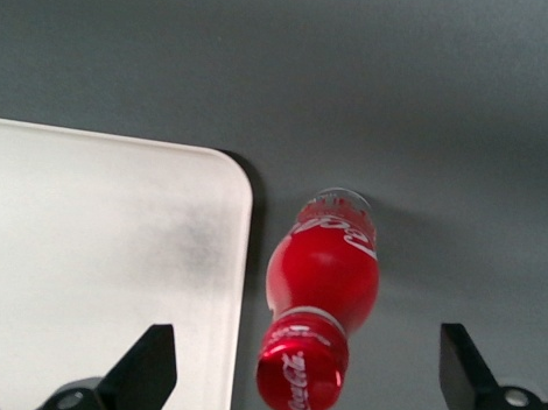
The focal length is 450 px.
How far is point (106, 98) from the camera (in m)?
0.299
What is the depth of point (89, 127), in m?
0.302
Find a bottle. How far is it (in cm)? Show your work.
Pixel: (323, 276)
Edge pixels: (267, 298), (371, 308)
Span in pixels = √((371 − 267)² + (308 − 298)²) = 104 px
Physical span ≈ 4.1 cm
Distance from the camera = focal length × physical span ÷ span in pixels = 450 × 4.1 ÷ 104 = 17.7 cm
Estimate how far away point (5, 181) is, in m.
0.311
